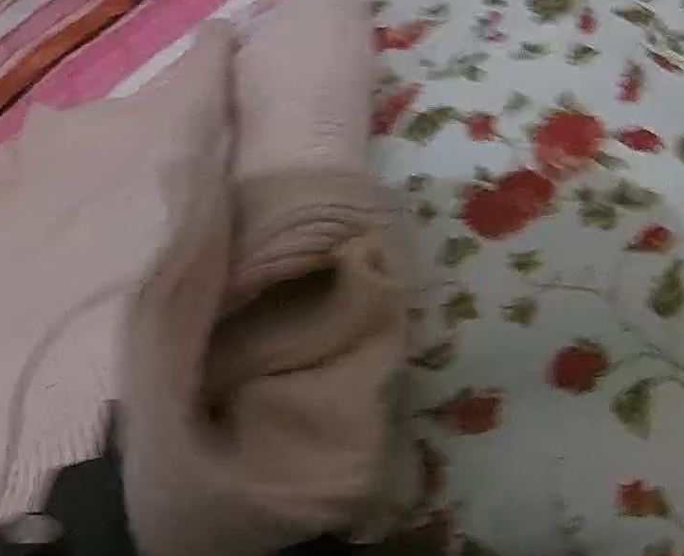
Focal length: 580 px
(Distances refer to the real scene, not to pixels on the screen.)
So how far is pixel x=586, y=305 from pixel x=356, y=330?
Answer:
Roughly 4.3 centimeters in a straight line.
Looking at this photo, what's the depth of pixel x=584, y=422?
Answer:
Approximately 8.9 centimeters.
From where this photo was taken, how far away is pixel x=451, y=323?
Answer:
I'd estimate 11.5 centimeters.
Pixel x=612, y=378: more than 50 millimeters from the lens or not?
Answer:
yep
